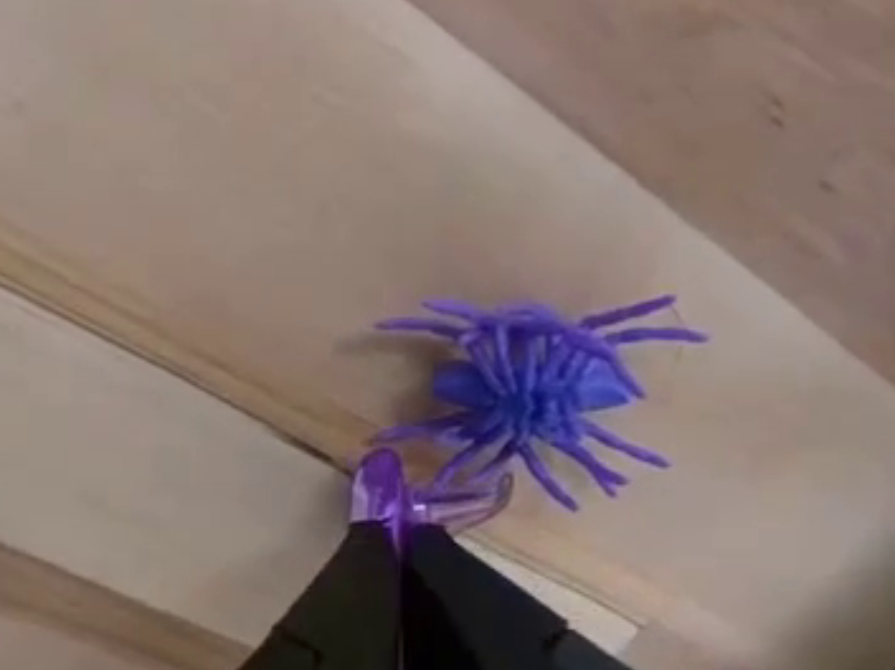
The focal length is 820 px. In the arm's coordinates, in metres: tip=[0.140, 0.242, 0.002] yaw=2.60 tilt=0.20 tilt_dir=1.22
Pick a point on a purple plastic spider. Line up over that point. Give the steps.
Purple plastic spider: at (546, 374)
Going straight down, the gripper lands at: (398, 509)
Error right in the picture ≈ 0.017 m
Error up in the picture ≈ 0.023 m
Picture right, in the arm's axes = (cos(yaw), sin(yaw)) = (cos(2.60), sin(2.60)) = (-0.857, 0.516)
Picture up, in the arm's axes = (-sin(yaw), cos(yaw)) = (-0.516, -0.857)
Move = error right × picture right + error up × picture up = 0.017 × (-0.857, 0.516) + 0.023 × (-0.516, -0.857) = (-0.026, -0.011) m
New position = tip + move = (0.140, 0.242) + (-0.026, -0.011) = (0.114, 0.231) m
Length of the move = √((-0.026)² + (-0.011)²) = 0.028 m
Lined up already (within 0.02 m)? 0.028 ≥ 0.02, so no
